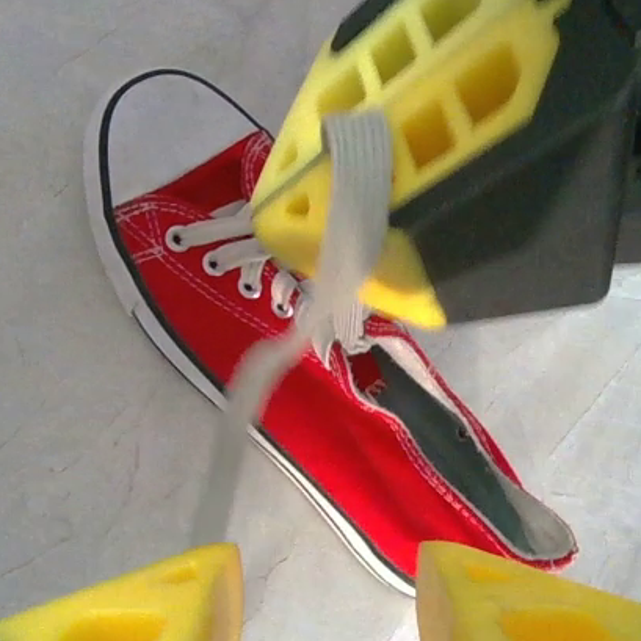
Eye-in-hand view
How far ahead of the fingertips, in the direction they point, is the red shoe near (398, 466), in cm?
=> About 11.5 centimetres.
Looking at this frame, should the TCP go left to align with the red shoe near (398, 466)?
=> no
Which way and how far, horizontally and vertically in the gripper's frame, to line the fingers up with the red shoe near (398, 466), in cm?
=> Right: 2.7 centimetres, down: 6.7 centimetres.
